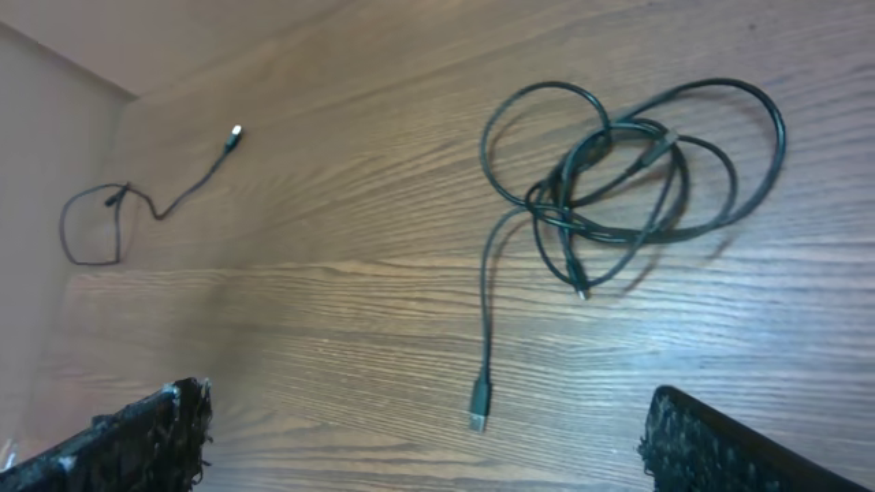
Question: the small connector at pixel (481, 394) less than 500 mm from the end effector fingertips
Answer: yes

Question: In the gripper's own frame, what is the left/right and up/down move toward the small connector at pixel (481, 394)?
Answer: 37 mm to the right and 185 mm down

